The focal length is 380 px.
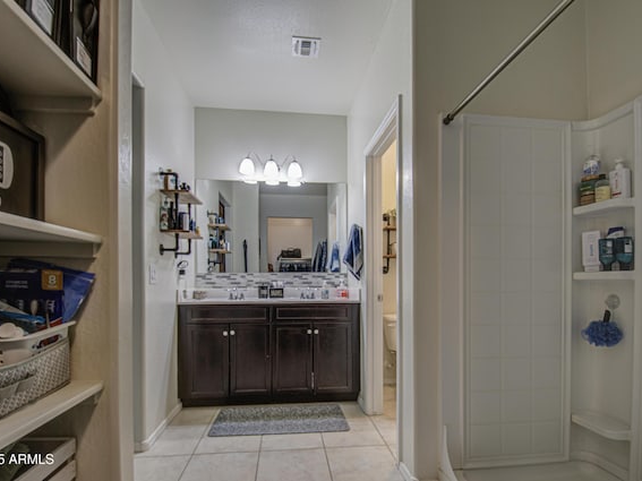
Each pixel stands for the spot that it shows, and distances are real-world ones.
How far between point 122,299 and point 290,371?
2.33 metres

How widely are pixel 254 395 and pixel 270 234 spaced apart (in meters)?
1.55

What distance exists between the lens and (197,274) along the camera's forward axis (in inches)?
147

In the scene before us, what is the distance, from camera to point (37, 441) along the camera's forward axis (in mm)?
1030

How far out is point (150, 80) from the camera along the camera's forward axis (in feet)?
8.58

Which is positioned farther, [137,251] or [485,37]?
[137,251]

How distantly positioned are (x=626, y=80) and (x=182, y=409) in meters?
3.70

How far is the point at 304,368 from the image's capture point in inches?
127

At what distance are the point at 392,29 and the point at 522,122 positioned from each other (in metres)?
0.98

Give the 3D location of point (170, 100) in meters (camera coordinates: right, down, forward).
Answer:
(-1.19, -1.12, 3.07)

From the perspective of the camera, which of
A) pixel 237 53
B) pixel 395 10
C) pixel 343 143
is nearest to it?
pixel 395 10

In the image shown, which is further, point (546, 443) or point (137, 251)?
point (137, 251)

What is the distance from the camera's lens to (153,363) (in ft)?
8.67

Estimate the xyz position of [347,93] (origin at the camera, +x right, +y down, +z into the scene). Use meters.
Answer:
(0.24, -1.35, 3.48)

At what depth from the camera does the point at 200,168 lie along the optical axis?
12.6 feet

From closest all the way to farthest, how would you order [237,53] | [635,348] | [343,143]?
[635,348] < [237,53] < [343,143]

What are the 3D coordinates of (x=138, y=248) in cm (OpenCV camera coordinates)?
(-117, 5, 249)

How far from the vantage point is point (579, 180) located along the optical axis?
2.04 metres

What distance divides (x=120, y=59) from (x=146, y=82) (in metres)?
1.61

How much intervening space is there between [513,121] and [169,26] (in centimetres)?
228

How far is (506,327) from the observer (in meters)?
2.00

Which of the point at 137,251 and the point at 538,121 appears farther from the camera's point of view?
the point at 137,251

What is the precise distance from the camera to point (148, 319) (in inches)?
101
